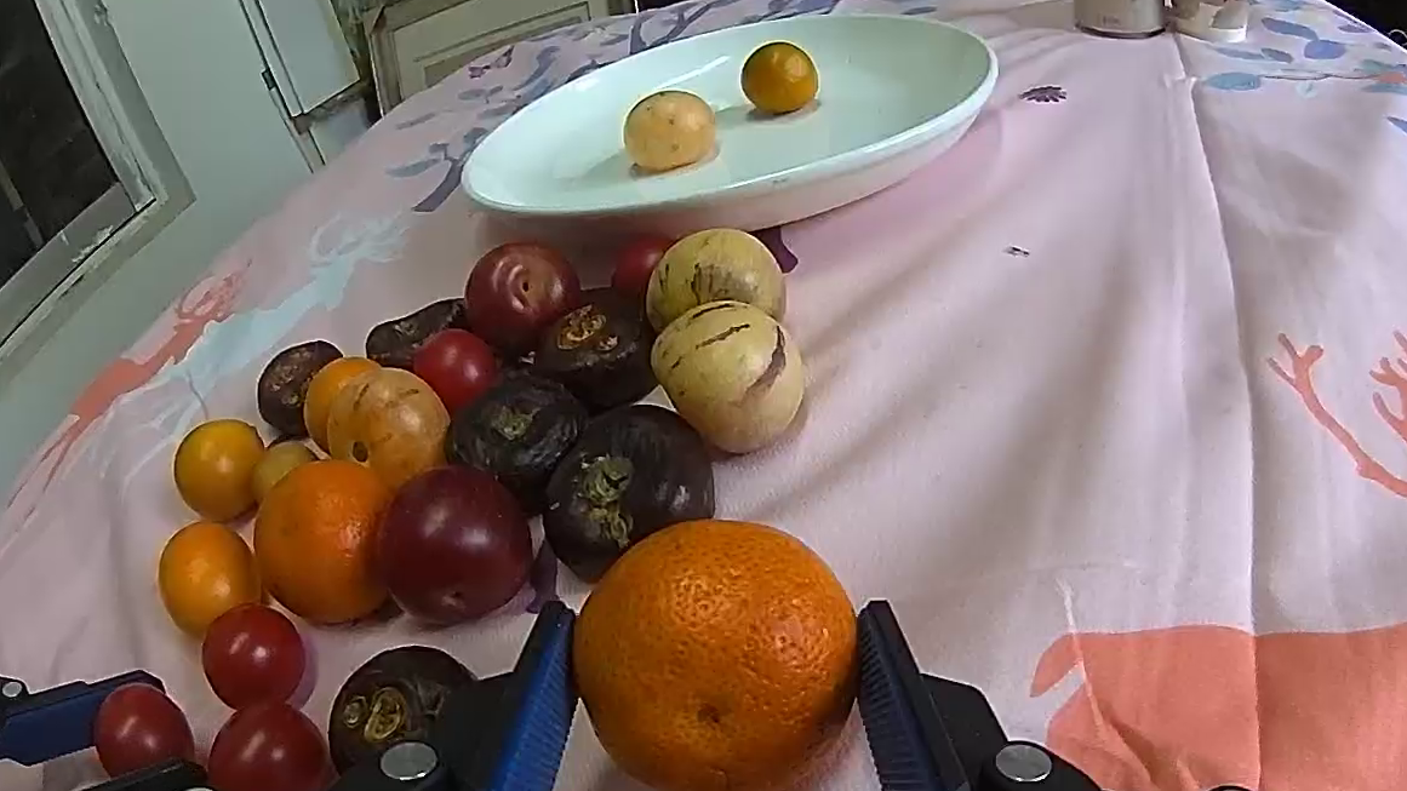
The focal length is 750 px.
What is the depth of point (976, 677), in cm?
12.8
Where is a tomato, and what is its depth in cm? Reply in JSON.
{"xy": [253, 647], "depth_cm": 16.0}
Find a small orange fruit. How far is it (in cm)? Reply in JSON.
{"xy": [718, 631], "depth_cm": 10.2}
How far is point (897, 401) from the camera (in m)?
0.198
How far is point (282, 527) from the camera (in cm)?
17.1
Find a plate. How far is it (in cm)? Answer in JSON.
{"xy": [907, 84], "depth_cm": 34.0}
